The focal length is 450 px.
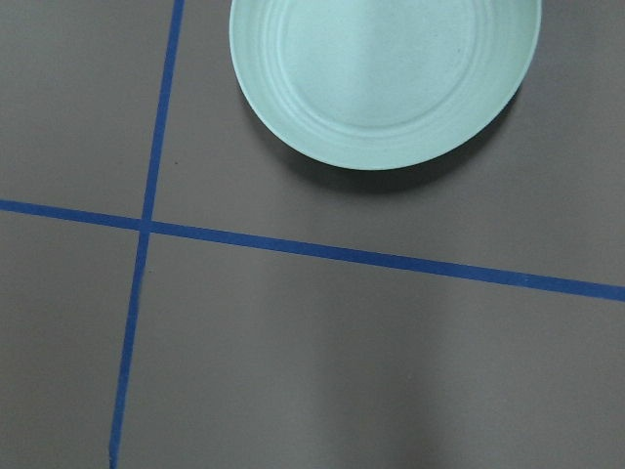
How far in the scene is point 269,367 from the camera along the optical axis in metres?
0.369

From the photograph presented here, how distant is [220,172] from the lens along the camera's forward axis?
38.5 centimetres

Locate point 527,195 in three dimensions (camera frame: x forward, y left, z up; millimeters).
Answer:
(335, -160, 28)

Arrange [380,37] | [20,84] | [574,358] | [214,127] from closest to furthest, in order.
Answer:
[574,358] → [380,37] → [214,127] → [20,84]

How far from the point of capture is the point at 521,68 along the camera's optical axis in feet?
1.026

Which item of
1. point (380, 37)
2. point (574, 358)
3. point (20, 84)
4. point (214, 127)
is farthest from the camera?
point (20, 84)

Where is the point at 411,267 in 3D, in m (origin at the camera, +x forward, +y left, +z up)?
(0.350, -0.077, -0.027)

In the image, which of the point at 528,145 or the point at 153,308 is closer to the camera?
the point at 528,145

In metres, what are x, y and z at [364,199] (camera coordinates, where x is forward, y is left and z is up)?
(0.360, -0.042, 0.026)

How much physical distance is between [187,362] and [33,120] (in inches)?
10.72

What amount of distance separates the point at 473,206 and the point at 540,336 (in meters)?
0.107

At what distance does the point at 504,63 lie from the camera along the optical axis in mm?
325

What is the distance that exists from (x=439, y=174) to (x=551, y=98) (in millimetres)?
98

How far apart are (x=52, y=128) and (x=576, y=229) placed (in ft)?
1.499

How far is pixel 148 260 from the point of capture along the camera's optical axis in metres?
0.395

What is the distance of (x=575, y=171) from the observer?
32.9 cm

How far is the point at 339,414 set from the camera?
356 mm

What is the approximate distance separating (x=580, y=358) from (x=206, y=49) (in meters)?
0.386

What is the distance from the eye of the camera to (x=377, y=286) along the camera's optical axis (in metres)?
0.354

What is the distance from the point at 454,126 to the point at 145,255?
277mm

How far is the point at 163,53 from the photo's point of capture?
40.2cm

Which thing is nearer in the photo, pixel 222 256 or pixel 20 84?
pixel 222 256

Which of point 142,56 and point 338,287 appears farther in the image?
point 142,56
